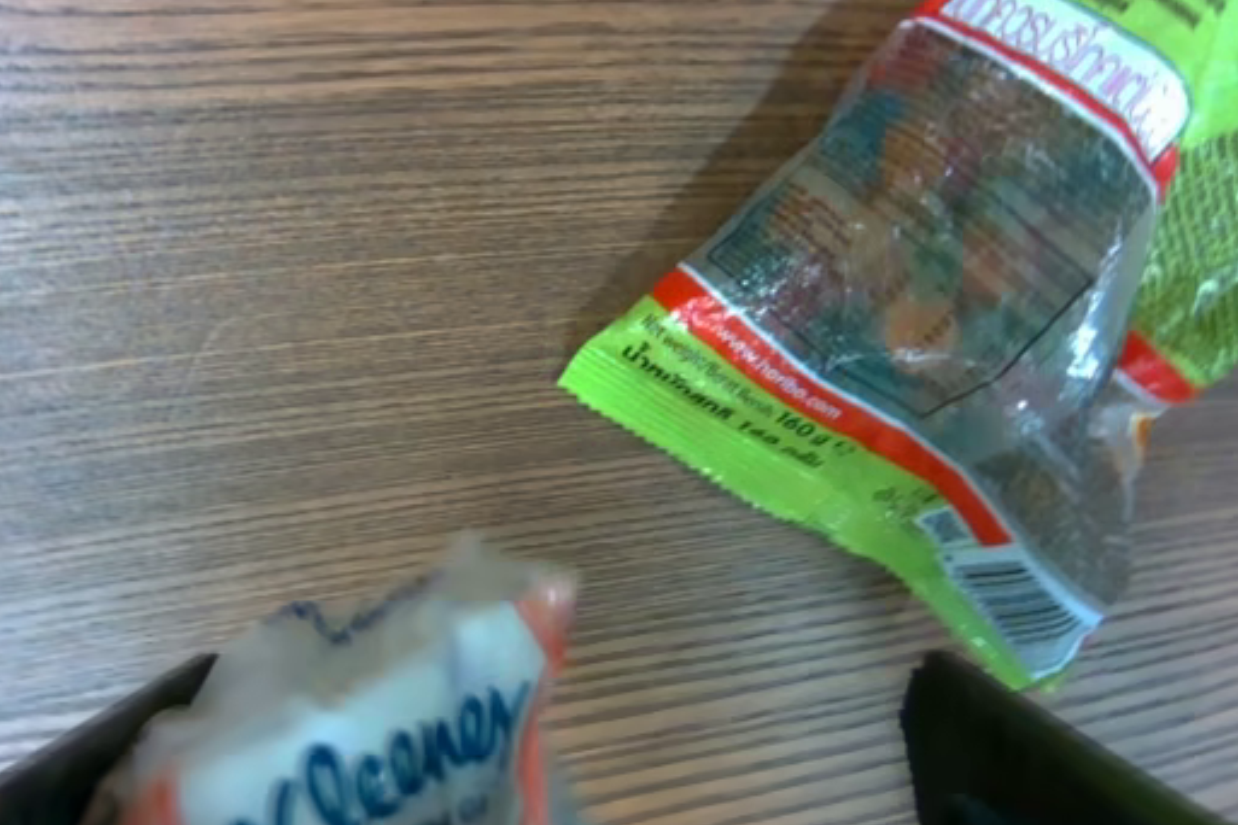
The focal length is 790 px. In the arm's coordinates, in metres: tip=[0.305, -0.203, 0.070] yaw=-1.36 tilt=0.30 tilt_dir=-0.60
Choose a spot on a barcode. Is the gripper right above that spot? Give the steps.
Barcode: pixel (1036, 611)
Spot straight below the gripper: (494, 478)
Gap right in the image ~ 0.116 m
Gap up in the image ~ -0.027 m
Image right, in the arm's axes = (cos(yaw), sin(yaw)) = (cos(-1.36), sin(-1.36)) = (0.209, -0.978)
Image up, in the arm's axes = (-sin(yaw), cos(yaw)) = (0.978, 0.209)
Move = gap right * image right + gap up * image up = 0.116 * (0.209, -0.978) + (-0.027) * (0.978, 0.209) = (-0.002, -0.119) m
Target = tip + move = (0.305, -0.203) + (-0.002, -0.119) = (0.303, -0.322) m
Length of the move = sqrt((-0.002)**2 + (-0.119)**2) = 0.119 m
Lined up (within 0.02 m)? 0.119 >= 0.02, so no
